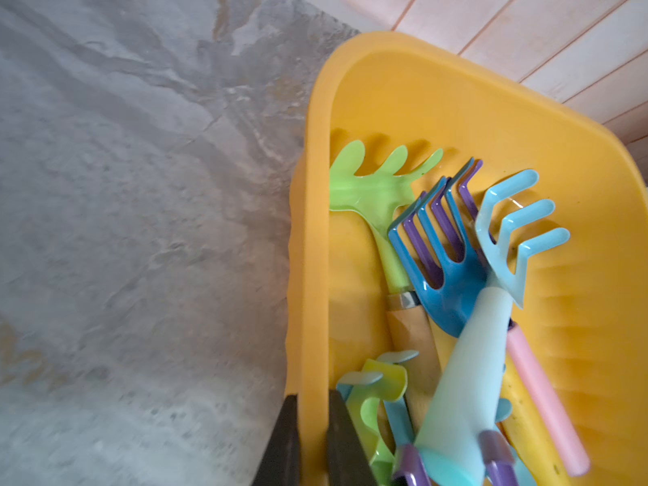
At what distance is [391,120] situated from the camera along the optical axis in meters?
0.15

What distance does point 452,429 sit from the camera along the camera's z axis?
11.0 cm

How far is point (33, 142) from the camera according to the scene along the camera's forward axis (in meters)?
0.11

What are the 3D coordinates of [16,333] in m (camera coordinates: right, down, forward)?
(-0.120, 0.033, 0.101)

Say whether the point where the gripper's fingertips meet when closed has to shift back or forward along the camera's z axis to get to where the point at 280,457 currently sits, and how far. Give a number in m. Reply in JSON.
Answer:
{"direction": "back", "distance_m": 0.030}

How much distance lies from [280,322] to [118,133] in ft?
0.39

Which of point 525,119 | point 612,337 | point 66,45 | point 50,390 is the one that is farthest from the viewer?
point 612,337

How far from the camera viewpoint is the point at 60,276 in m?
0.11

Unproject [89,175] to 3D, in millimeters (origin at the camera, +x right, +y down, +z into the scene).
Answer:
(-107, -29, 120)

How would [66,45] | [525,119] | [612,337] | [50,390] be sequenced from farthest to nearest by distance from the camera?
[612,337], [525,119], [66,45], [50,390]

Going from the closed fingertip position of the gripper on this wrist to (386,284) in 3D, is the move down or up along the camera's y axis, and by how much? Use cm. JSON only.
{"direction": "up", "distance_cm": 2.8}

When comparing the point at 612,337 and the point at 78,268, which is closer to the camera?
the point at 78,268

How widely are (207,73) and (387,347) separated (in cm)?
17.9

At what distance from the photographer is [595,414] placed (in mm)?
184

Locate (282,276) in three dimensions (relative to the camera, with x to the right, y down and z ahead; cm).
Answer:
(-2.3, 1.8, 14.9)

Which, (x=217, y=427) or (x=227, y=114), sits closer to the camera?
(x=217, y=427)

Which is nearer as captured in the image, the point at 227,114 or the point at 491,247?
the point at 227,114

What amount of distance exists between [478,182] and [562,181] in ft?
0.19

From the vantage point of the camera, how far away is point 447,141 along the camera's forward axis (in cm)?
16.9

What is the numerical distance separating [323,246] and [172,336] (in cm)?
8.8

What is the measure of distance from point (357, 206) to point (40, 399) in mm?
167

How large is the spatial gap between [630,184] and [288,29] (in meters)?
0.24

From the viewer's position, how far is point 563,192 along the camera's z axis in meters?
0.20

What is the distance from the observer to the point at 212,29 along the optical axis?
0.521ft

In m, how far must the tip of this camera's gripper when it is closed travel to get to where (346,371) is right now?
0.06

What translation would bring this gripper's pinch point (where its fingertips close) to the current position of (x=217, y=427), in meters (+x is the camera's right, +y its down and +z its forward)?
(-0.046, 0.028, 0.029)

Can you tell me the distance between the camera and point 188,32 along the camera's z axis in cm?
15.2
